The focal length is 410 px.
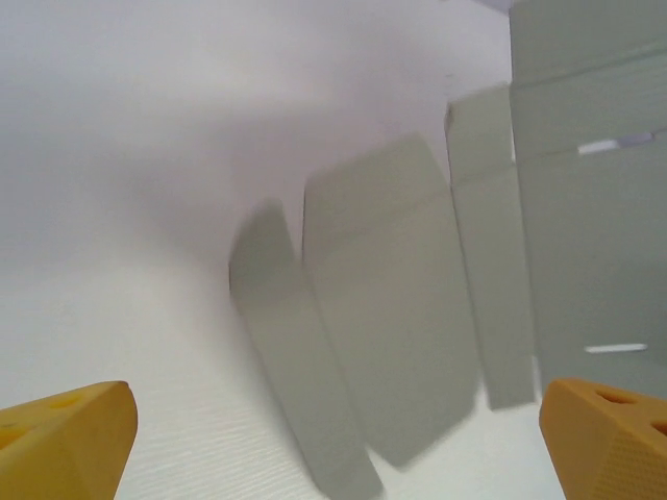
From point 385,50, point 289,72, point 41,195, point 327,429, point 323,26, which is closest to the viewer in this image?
point 41,195

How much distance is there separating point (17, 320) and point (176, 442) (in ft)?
0.322

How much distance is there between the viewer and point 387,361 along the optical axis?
0.284 meters

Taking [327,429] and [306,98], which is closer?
[327,429]

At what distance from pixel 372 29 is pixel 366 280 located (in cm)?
26.2

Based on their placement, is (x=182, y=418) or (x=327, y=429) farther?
(x=327, y=429)

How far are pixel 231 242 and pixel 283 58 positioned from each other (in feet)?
0.538

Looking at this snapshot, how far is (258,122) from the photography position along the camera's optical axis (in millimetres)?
297

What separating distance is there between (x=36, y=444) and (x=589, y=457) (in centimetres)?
9.6

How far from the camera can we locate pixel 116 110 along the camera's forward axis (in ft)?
0.801

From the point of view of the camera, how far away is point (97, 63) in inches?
9.68

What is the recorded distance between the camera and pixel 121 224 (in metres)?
0.229

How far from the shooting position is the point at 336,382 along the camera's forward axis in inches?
10.60

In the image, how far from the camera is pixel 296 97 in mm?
322

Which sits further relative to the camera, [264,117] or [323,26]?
[323,26]

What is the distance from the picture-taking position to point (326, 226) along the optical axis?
0.294 m

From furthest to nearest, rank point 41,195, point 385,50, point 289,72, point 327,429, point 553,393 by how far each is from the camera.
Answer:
point 385,50, point 289,72, point 327,429, point 41,195, point 553,393

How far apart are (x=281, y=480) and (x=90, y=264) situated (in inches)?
6.35

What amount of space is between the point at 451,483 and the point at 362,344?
4.98 inches

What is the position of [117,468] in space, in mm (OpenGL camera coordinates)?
(-47, -48, -89)

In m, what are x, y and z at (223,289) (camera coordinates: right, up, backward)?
(-0.065, -0.024, -0.250)

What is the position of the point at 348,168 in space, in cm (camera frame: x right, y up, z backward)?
(1.5, 6.6, -33.0)

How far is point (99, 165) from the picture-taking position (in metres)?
0.231
